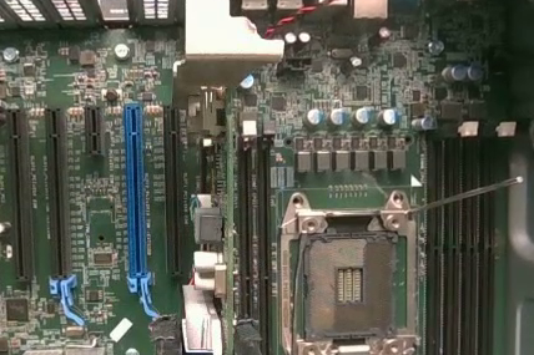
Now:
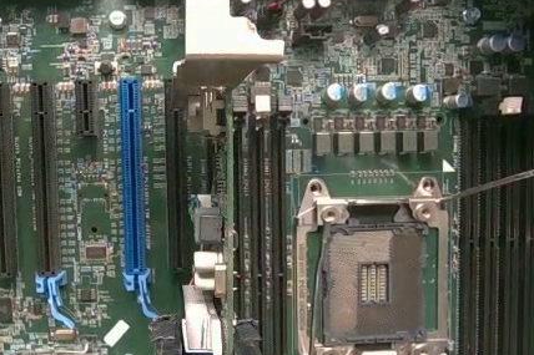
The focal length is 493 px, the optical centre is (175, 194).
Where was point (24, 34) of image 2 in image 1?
[39, 65]
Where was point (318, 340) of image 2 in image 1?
[300, 336]
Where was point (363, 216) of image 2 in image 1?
[340, 225]
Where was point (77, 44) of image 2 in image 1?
[86, 73]
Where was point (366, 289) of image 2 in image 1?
[342, 291]
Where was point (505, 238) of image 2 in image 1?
[466, 245]
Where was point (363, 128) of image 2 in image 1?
[340, 148]
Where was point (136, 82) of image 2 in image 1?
[138, 108]
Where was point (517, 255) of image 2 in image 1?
[477, 261]
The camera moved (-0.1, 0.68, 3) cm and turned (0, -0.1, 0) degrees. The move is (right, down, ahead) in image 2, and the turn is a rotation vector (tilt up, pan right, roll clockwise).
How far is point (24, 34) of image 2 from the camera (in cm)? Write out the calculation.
Same point in image 1: (39, 65)
Lens distortion: small
Corrected for the turn = (39, 65) rotated by (0, 0.1, 0) degrees = (40, 65)
Shift in y = 65 - 34 = 31 px
Pixels from centre = 65 - 194 = -129 px
Depth = (focal length × move down - pixels from centre × move ahead) / shift = (493 × 0.68 - (-129) × 3) / 31 = (335.24 - (-387)) / 31 = 722.24 / 31 = 23.3 cm
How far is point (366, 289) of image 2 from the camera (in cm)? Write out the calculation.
Same point in image 1: (342, 291)
Lens distortion: small
Corrected for the turn = (342, 291) rotated by (0, 0.1, 0) degrees = (343, 291)
Shift in x = 343 - 366 = -23 px
Pixels from centre = 343 - 175 = 168 px
Depth = (focal length × move right - pixels from centre × move ahead) / shift = (493 × (-0.1) - 168 × 3) / (-23) = (-49.3 - 504) / (-23) = -553.3 / (-23) = 24.1 cm
